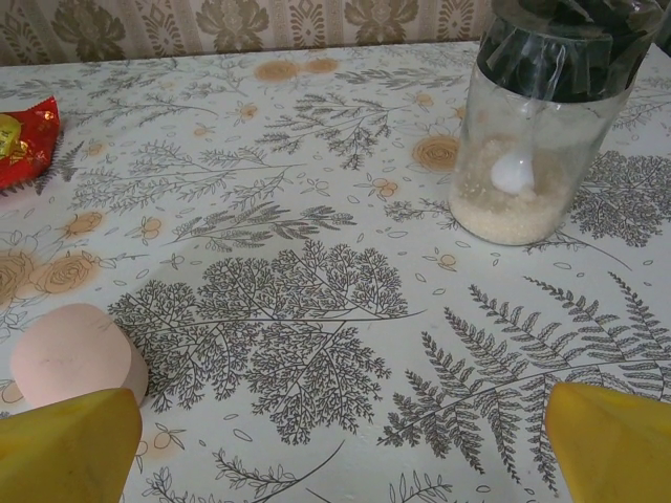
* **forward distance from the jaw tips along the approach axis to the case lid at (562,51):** 3.7 in
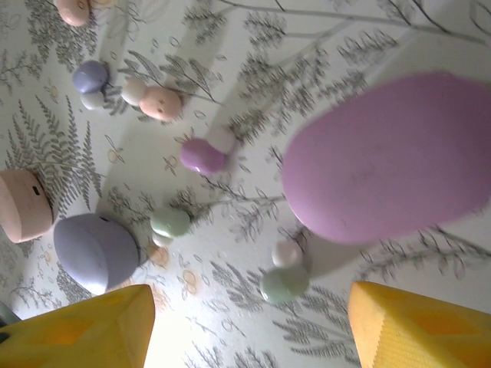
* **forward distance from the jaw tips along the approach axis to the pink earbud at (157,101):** 2.8 in
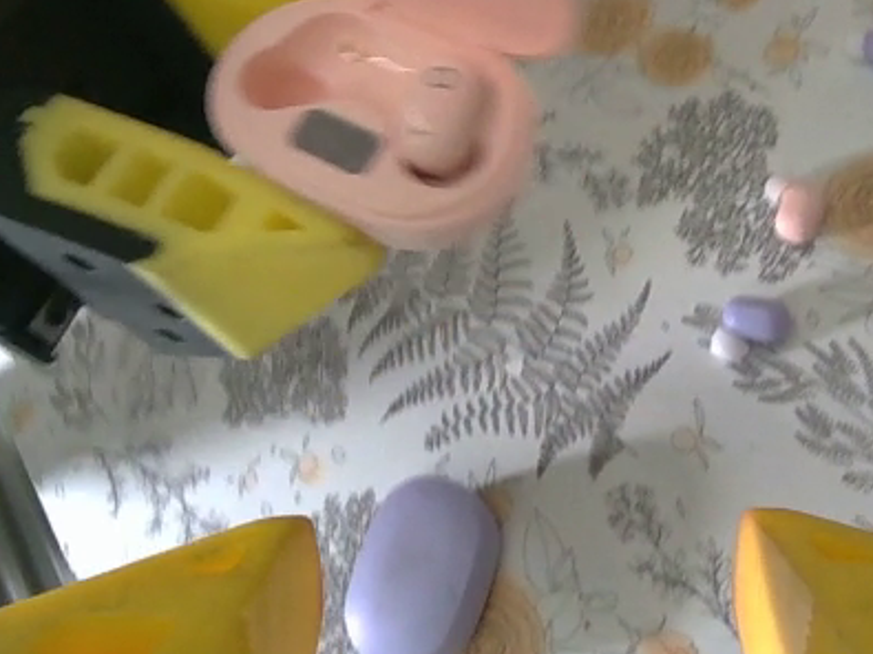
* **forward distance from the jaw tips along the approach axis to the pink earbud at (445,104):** 2.6 in
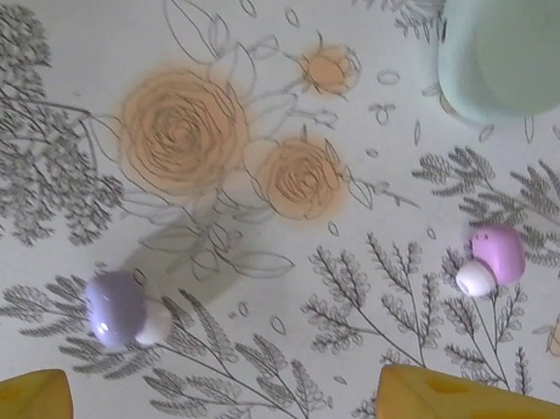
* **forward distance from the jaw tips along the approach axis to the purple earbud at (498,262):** 2.6 in
